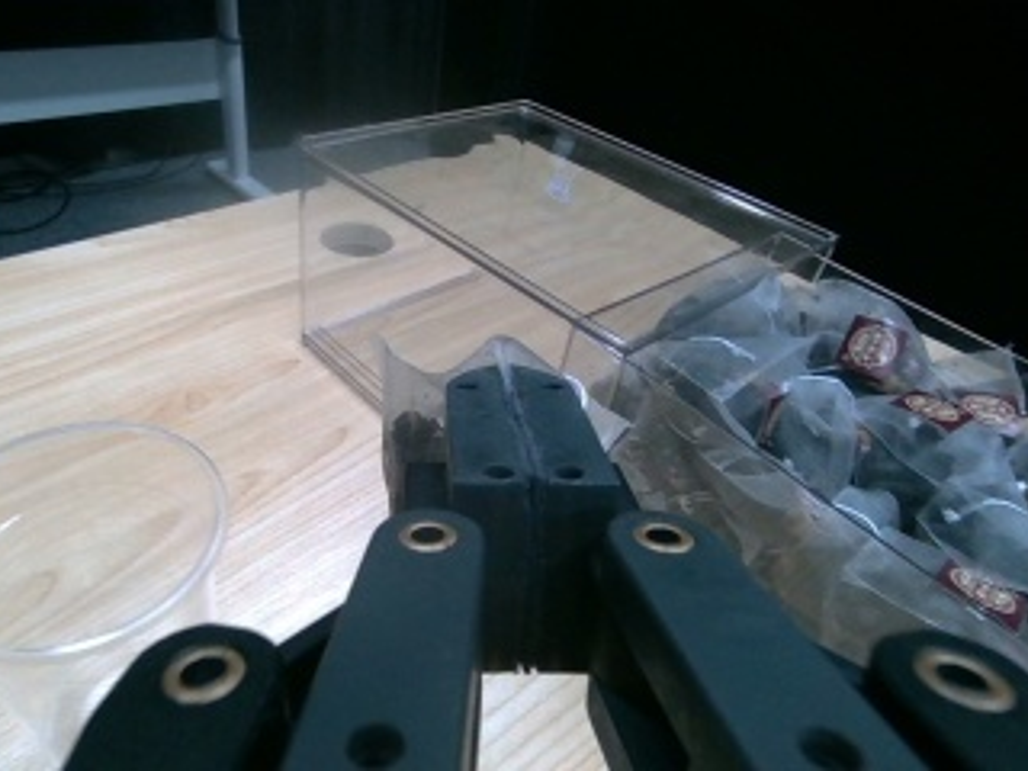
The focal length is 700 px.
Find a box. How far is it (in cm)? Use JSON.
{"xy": [493, 220], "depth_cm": 43.2}
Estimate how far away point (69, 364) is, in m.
0.34
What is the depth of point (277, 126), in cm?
203.6
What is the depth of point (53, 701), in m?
0.15
